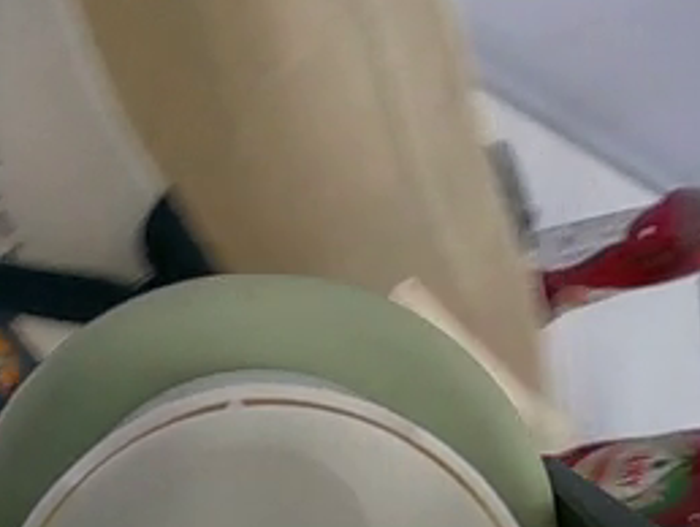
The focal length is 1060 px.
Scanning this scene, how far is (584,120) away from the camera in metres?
0.901

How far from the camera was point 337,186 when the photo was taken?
1.245 ft

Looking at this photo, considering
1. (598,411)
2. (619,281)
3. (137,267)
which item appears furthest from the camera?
(598,411)

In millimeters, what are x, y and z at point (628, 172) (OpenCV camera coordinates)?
(241, -78, 946)

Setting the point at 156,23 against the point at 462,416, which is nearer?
the point at 462,416

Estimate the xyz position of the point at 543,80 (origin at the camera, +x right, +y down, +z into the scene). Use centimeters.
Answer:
(15.0, -14.2, 84.8)

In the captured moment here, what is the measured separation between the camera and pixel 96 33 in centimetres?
42.7

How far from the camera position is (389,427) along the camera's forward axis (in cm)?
9.6

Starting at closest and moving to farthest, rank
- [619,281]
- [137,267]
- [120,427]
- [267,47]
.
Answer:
[120,427] → [137,267] → [267,47] → [619,281]

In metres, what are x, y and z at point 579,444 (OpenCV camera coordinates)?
(0.168, 0.134, 0.784)

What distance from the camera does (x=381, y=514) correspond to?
3.75 inches

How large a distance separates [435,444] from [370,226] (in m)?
0.279

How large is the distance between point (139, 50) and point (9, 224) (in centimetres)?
12.8

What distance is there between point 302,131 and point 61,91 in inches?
4.72

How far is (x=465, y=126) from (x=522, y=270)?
4.9cm

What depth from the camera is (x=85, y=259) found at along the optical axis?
0.285 m

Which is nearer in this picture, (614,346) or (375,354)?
(375,354)

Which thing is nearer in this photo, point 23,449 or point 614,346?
point 23,449

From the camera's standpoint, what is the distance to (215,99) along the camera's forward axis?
1.314 ft

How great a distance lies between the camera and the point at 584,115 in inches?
35.35

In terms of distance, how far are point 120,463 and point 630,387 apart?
802 millimetres

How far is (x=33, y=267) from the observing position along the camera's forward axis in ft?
0.949

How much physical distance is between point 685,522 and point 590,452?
92 mm
